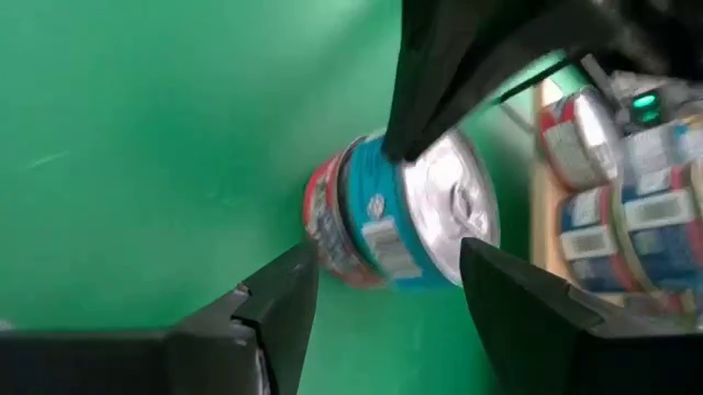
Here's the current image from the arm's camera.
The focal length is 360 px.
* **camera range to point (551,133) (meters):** 0.291
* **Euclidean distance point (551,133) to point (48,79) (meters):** 0.323
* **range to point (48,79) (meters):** 0.144
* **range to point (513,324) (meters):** 0.077
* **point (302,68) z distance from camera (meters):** 0.225
